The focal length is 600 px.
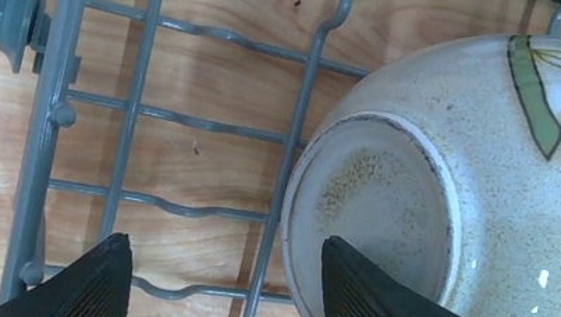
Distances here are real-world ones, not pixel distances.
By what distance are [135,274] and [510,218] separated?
5.15 inches

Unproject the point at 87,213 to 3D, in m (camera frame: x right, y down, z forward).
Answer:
(-0.065, 0.018, 0.196)

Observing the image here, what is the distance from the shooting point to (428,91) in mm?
139

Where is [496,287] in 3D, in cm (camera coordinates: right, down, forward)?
(4.1, 2.5, 12.0)

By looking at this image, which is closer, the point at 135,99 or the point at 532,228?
the point at 532,228

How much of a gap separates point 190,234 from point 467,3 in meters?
0.137

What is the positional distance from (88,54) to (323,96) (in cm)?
8.4

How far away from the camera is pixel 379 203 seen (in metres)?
0.136

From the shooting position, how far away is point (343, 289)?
0.120 metres

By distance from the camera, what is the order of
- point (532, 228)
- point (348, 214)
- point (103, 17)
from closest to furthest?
point (532, 228) → point (348, 214) → point (103, 17)

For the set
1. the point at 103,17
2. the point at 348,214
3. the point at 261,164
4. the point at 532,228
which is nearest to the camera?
the point at 532,228

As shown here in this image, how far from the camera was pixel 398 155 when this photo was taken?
13.3cm

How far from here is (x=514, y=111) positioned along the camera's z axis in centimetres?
13.1

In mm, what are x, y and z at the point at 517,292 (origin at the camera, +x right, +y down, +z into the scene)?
(45, 26, 119)

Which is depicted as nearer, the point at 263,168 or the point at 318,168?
the point at 318,168

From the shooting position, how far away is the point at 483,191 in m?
0.124

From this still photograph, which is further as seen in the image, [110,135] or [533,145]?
[110,135]

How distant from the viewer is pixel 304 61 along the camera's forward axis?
0.212m

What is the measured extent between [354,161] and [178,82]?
0.271ft

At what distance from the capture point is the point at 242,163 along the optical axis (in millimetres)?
213

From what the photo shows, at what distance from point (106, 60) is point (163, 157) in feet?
0.123

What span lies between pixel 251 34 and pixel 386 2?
53 millimetres

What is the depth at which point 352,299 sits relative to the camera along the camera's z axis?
11.2 centimetres
